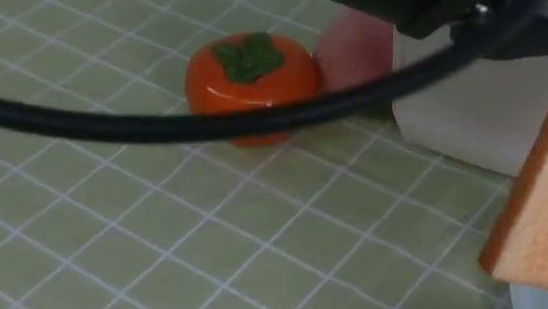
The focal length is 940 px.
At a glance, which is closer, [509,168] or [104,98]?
[509,168]

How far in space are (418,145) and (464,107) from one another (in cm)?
7.1

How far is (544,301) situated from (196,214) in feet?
0.755

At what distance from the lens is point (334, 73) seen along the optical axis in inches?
24.86

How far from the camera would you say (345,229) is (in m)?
0.590

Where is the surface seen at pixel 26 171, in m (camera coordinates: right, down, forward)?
(-0.174, 0.012, 0.678)

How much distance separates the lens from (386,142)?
0.647 m

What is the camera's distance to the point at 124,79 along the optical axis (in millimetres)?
743

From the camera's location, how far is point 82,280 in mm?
590

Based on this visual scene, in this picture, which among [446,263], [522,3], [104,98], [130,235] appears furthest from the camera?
[104,98]

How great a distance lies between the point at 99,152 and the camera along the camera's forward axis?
68.3cm

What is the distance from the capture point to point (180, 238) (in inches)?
23.81

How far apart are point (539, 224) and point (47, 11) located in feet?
1.972

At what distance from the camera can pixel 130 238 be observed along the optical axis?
0.611 m

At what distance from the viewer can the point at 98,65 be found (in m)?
0.763

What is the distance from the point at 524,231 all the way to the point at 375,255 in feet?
0.817

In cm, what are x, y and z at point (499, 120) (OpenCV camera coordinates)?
(13.1, -2.0, 54.5)

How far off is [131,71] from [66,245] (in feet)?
0.604

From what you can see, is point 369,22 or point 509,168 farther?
point 369,22

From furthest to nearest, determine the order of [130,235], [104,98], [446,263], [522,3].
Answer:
[104,98] → [130,235] → [446,263] → [522,3]

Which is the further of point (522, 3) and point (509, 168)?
point (509, 168)

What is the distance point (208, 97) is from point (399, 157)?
0.134m

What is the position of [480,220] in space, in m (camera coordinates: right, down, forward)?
(0.129, 0.041, 0.580)
